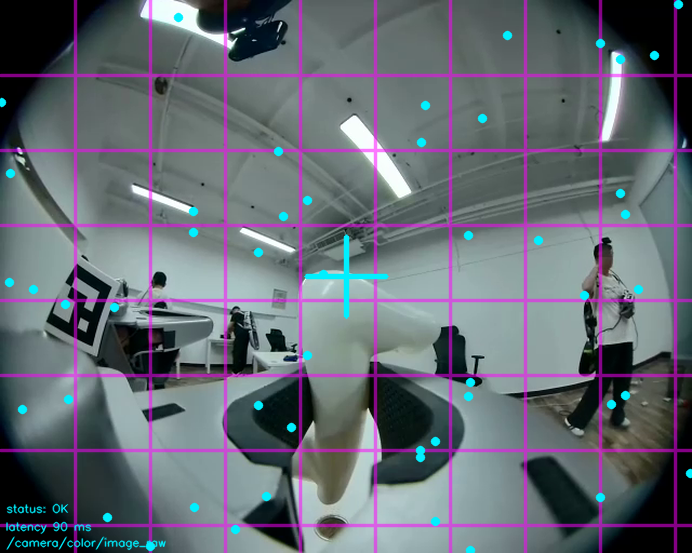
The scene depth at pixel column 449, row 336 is 2.16 meters.
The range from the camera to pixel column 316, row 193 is 2.54 meters.
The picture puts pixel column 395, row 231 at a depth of 2.67 meters.
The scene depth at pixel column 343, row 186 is 2.65 meters.
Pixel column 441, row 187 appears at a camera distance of 2.26 meters.
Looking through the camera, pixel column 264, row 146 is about 1.71 meters away.
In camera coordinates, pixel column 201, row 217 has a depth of 2.84 meters.
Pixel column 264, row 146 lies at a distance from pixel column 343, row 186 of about 1.43 meters.
